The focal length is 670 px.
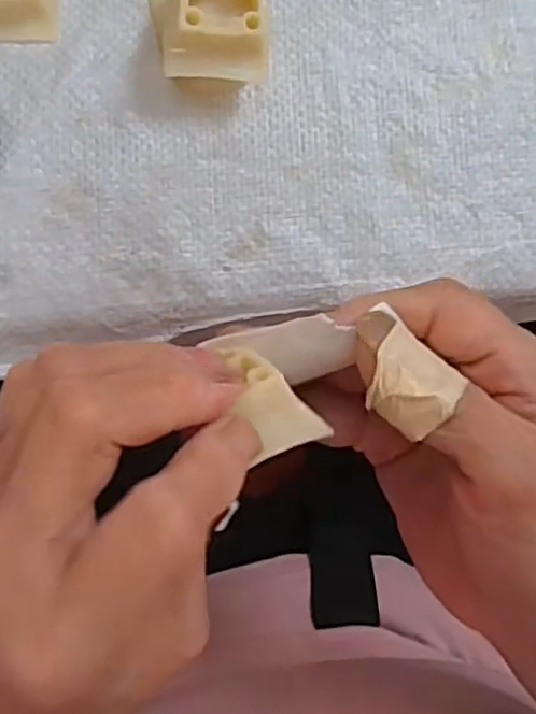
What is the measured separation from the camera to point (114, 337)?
256 mm

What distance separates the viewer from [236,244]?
257 mm

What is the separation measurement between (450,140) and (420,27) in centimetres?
4.8

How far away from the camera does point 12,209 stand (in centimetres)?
23.9

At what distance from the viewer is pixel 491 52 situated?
27.2 cm

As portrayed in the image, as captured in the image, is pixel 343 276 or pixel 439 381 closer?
pixel 439 381

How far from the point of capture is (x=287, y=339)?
0.625 feet

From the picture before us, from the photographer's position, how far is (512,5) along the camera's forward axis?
10.75 inches

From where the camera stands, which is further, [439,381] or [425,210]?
[425,210]

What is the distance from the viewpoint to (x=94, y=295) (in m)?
0.25

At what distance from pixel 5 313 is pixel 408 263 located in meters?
0.16

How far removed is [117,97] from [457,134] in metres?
0.14

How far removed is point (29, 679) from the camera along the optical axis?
5.62 inches

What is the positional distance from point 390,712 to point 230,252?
0.18 m

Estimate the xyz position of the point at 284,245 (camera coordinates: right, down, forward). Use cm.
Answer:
(0.6, -4.5, 26.1)

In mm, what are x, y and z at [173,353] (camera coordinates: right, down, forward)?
(-26, -2, 179)

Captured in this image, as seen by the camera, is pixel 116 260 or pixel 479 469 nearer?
pixel 479 469

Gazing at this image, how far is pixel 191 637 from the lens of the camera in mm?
185

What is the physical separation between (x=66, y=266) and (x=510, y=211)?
177 mm

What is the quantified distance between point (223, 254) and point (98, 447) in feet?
0.41

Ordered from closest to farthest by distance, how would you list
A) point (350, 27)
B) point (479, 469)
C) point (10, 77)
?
point (479, 469) < point (10, 77) < point (350, 27)

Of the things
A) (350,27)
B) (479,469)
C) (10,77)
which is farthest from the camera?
(350,27)

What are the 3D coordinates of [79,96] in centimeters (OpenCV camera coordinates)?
(-7.3, -10.1, 24.1)
